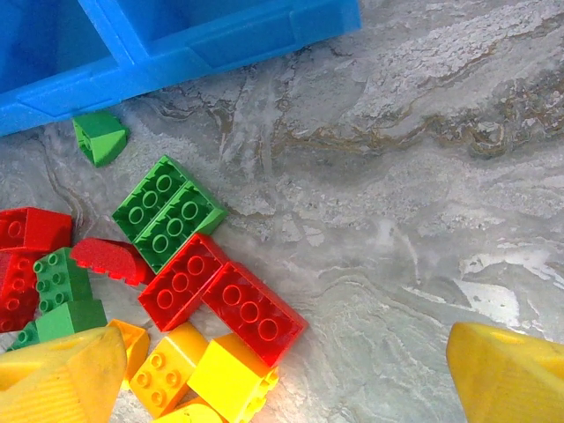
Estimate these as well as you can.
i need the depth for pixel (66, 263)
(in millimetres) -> 268 mm
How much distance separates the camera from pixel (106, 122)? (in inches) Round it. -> 11 in
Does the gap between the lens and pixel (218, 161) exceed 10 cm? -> yes
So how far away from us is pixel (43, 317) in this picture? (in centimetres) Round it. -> 25 cm
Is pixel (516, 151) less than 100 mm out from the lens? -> no
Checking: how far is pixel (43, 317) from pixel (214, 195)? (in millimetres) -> 154 mm
